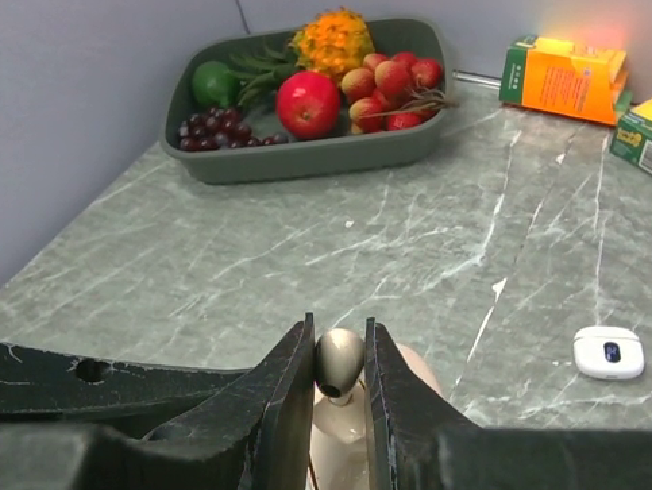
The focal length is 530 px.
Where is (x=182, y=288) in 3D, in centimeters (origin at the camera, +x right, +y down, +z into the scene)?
(-15.1, 4.6, 57.3)

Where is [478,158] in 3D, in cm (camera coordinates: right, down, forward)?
(17.9, -10.1, 61.7)

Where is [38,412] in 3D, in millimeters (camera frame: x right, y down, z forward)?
(-72, 42, 135)

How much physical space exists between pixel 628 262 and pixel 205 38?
0.663 metres

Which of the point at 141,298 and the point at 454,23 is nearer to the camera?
the point at 141,298

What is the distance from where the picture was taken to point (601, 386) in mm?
420

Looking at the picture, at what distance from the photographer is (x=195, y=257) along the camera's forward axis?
599 millimetres

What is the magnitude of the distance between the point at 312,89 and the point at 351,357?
535 mm

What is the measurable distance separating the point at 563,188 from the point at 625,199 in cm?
6.3

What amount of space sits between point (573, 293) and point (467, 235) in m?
0.120

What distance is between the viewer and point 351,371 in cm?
14.8

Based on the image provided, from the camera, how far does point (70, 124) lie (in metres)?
0.679

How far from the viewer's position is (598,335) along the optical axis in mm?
427

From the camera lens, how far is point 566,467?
0.102 ft

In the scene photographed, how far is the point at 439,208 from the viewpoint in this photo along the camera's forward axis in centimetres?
57.9

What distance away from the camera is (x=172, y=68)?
788mm

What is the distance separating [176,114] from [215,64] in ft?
0.317

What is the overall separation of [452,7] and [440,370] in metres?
0.488

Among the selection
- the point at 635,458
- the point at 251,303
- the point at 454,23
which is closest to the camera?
the point at 635,458

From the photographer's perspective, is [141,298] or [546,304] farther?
[141,298]

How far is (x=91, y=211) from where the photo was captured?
0.683 meters

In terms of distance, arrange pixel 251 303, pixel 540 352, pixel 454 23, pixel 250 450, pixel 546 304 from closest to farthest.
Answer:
pixel 250 450 < pixel 540 352 < pixel 546 304 < pixel 251 303 < pixel 454 23

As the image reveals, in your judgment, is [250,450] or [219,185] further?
[219,185]
